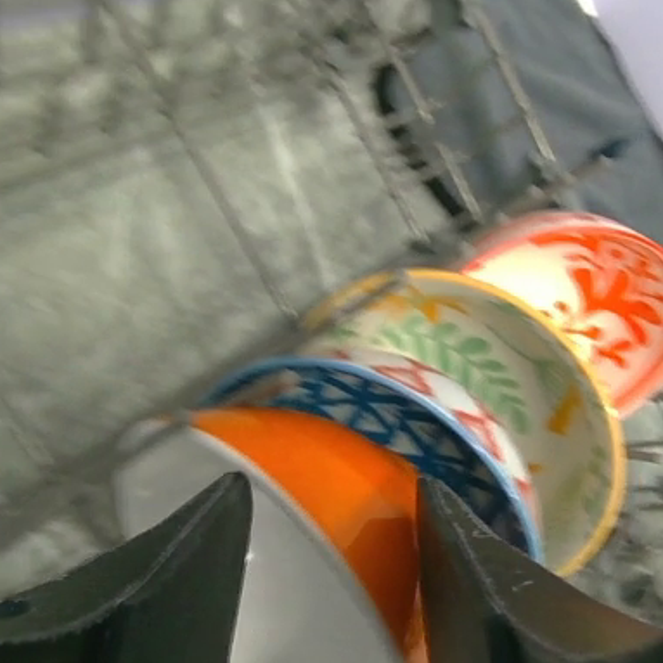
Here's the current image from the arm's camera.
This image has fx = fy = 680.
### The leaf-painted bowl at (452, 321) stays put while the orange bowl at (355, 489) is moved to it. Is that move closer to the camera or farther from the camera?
Farther.

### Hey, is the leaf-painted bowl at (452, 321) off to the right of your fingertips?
Yes.

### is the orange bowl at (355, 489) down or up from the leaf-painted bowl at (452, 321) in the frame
Down.

